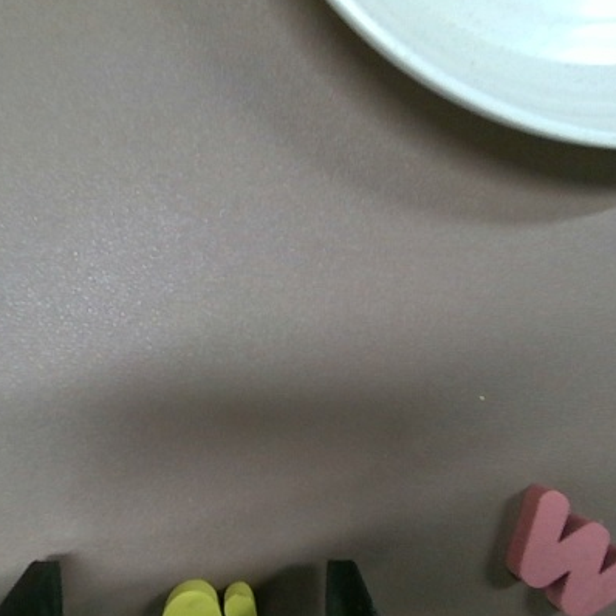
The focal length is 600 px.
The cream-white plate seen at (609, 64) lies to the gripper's right.
